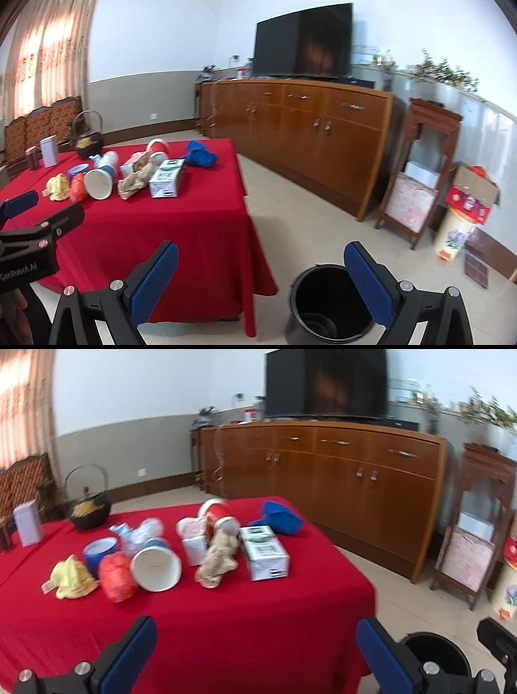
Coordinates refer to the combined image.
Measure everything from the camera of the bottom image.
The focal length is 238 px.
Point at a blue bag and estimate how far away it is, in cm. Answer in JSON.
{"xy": [277, 517], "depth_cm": 48.6}
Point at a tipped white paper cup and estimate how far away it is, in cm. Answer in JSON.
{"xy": [156, 566], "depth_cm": 32.9}
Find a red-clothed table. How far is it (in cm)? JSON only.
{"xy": [192, 634], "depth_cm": 30.2}
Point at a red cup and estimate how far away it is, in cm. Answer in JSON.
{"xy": [219, 517], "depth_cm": 46.9}
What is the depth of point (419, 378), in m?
0.938
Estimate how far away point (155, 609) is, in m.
0.301
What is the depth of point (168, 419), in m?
2.442
